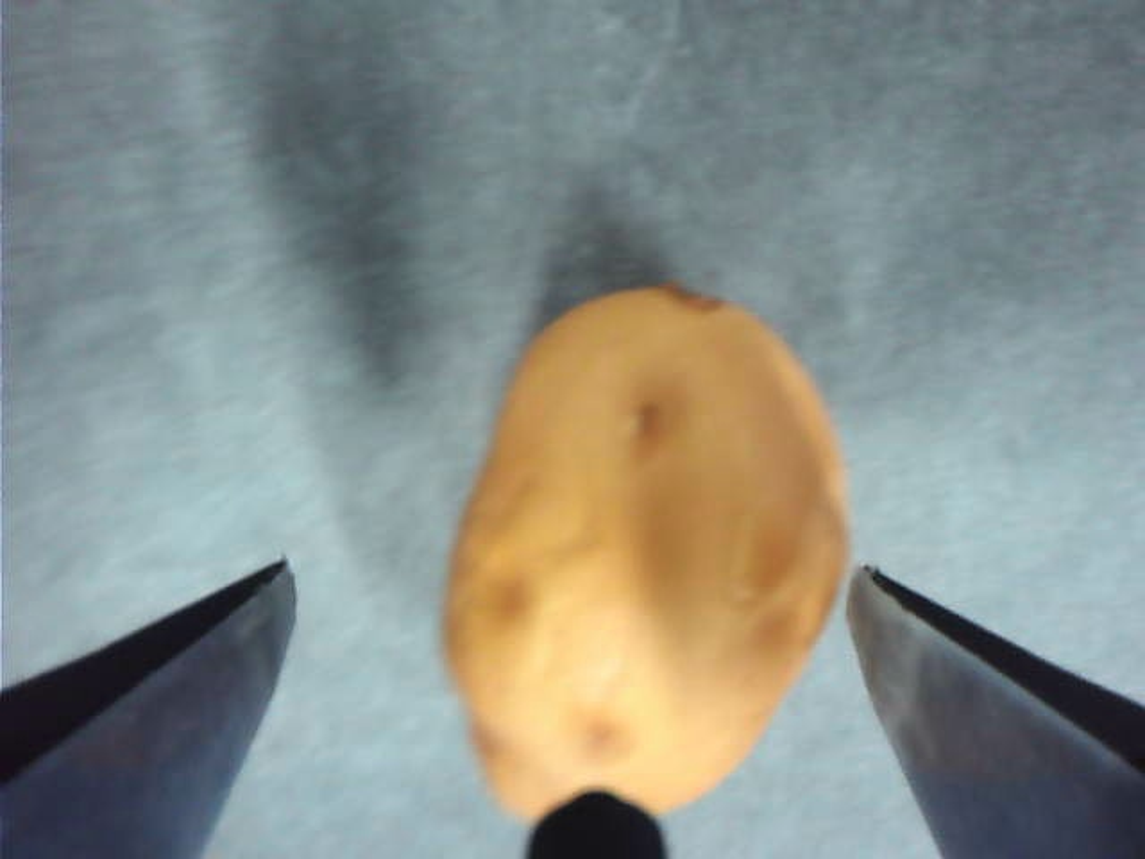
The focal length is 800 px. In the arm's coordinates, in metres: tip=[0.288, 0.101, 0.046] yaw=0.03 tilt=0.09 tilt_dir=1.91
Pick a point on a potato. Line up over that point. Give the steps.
Potato: pixel (653, 548)
Where the gripper would land: (586, 582)
Offset right in the picture ≈ 0.010 m
Offset up in the picture ≈ 0.012 m
Picture right, in the arm's axes = (cos(yaw), sin(yaw)) = (cos(0.03), sin(0.03)) = (1.000, 0.030)
Picture up, in the arm's axes = (-sin(yaw), cos(yaw)) = (-0.030, 1.000)
Move = offset right * picture right + offset up * picture up = 0.010 * (1.000, 0.030) + 0.012 * (-0.030, 1.000) = (0.010, 0.012) m
New position = tip + move = (0.288, 0.101) + (0.010, 0.012) = (0.298, 0.113) m
Distance to move = sqrt(0.010^2 + 0.012^2) = 0.016 m
Lined up before the move (within 0.02 m)? 0.016 < 0.02, so yes
